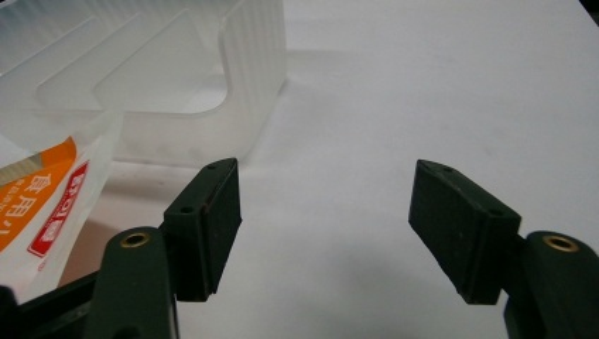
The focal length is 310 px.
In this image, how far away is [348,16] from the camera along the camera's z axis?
35.5 centimetres

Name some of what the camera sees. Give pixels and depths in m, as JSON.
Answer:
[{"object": "bin", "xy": [177, 78], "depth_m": 0.258}]

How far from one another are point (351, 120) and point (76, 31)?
0.26 metres

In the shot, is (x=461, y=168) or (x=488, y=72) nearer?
(x=461, y=168)

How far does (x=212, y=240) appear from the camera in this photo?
2.95 inches

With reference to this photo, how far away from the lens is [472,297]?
0.07 meters

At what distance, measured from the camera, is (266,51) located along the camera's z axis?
0.698 ft

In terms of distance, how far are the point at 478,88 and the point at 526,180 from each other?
91mm

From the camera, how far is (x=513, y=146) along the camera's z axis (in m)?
0.19

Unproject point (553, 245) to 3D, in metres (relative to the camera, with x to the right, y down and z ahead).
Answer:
(0.053, 0.016, 0.064)

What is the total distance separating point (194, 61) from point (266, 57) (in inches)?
3.87

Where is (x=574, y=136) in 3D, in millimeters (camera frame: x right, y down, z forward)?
(171, -20, 189)

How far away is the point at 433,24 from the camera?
0.31 meters

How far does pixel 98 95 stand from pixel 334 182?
0.508 feet

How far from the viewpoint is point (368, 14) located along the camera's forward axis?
0.35 metres

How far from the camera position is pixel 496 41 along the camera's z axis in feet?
0.90

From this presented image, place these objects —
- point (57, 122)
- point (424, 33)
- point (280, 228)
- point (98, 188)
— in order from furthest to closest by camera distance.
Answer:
point (424, 33) → point (57, 122) → point (280, 228) → point (98, 188)

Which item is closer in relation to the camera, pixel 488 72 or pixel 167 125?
pixel 167 125
